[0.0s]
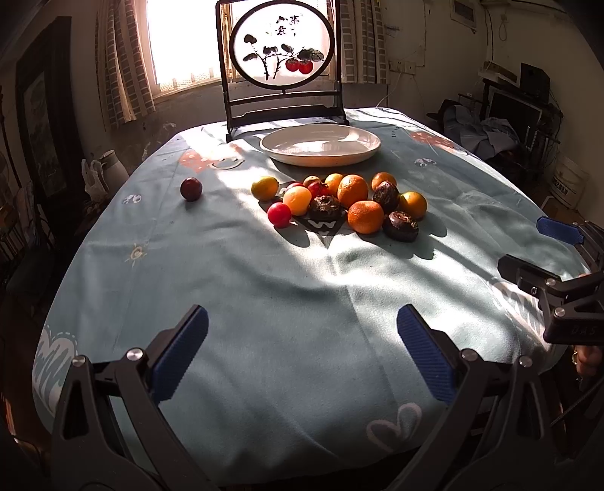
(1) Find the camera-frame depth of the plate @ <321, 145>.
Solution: 51.0 centimetres
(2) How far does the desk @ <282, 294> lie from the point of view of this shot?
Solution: 22.1 centimetres
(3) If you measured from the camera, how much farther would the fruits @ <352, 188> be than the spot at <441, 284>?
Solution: 7.8 centimetres
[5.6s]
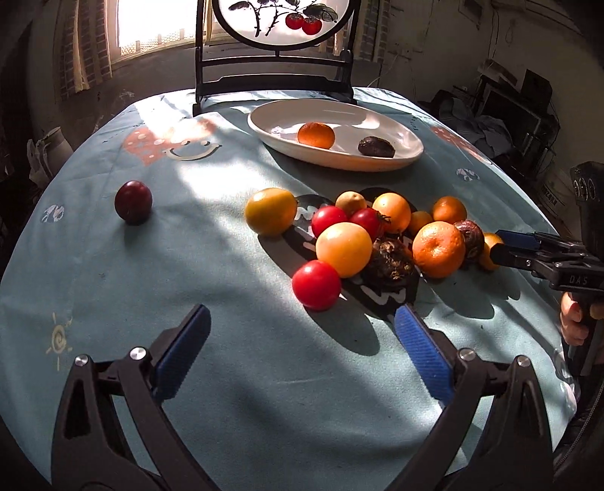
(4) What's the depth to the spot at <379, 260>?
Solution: 16.0 centimetres
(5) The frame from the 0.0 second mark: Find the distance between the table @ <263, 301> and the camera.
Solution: 21.5 centimetres
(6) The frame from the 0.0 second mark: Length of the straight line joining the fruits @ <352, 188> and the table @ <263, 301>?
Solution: 17.7 centimetres
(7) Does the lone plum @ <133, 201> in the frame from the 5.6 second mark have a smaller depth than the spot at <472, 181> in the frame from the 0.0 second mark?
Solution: yes
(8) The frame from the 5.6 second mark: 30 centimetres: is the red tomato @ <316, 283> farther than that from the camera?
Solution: no
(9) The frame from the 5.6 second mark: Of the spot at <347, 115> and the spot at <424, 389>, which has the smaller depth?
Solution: the spot at <424, 389>
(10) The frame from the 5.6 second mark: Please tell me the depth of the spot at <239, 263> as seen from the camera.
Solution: 16.7 centimetres
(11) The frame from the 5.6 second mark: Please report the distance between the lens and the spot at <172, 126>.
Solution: 31.9 centimetres
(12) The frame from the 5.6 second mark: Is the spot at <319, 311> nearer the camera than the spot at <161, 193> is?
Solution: yes
